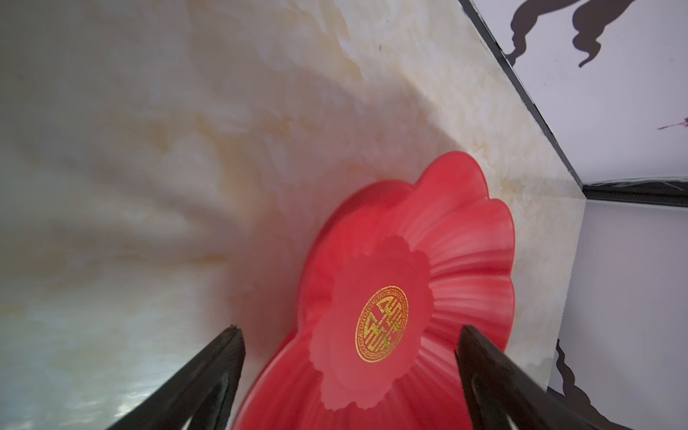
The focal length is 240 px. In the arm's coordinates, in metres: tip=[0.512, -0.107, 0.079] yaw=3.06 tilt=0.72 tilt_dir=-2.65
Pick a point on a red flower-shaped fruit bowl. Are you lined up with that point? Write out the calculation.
Red flower-shaped fruit bowl: at (407, 271)
Where the gripper would land if lowered vertically: (287, 288)
Gap right in the picture ≈ 0.103 m
Gap up in the picture ≈ -0.012 m (measured in the arm's xy plane; from this camera angle, the point appears above the landing spot)
Picture right, in the arm's axes = (cos(yaw), sin(yaw)) = (cos(3.06), sin(3.06)) = (-0.997, 0.082)
Picture up, in the arm's axes = (-sin(yaw), cos(yaw)) = (-0.082, -0.997)
Move = gap right × picture right + gap up × picture up = 0.103 × (-0.997, 0.082) + (-0.012) × (-0.082, -0.997) = (-0.102, 0.020) m
Target = tip + move = (0.512, -0.107) + (-0.102, 0.020) = (0.410, -0.087) m
Length of the move = √((-0.102)² + 0.020²) = 0.104 m
Lined up (within 0.02 m)? 0.104 ≥ 0.02, so no
